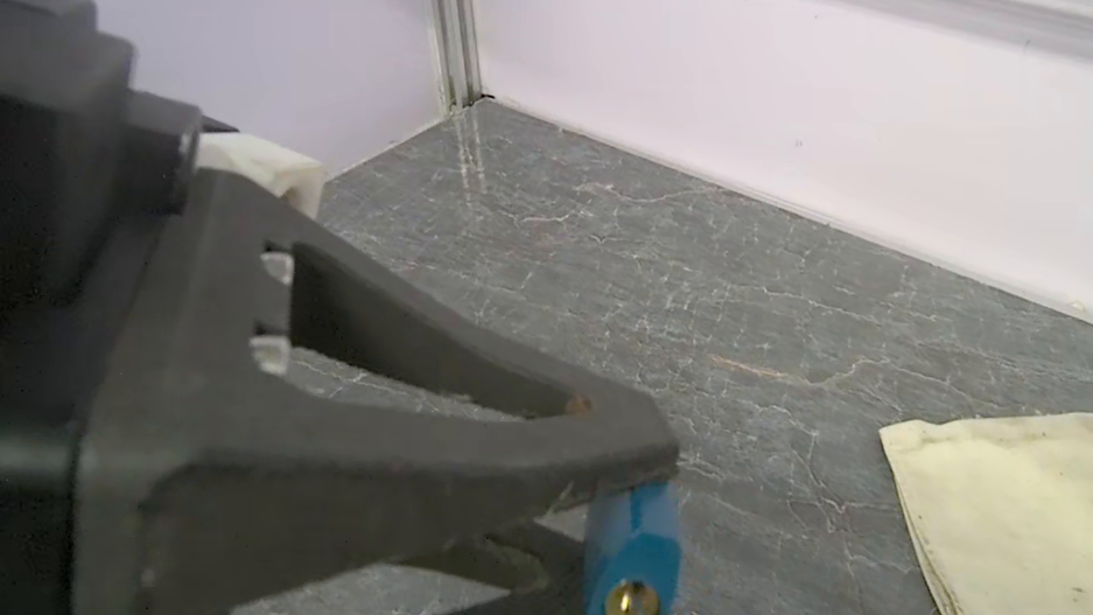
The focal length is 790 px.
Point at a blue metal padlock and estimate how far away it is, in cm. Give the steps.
Pixel: (631, 550)
Edge pixels: (583, 577), (678, 577)
Span in pixels = 678 - 583 = 95 px
Real span ≈ 1.4 cm
Depth = focal length × real span / span in pixels = 790 × 1.4 / 95 = 11.6 cm
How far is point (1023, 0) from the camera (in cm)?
55.1
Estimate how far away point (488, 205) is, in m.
0.695
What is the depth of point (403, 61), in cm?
82.2
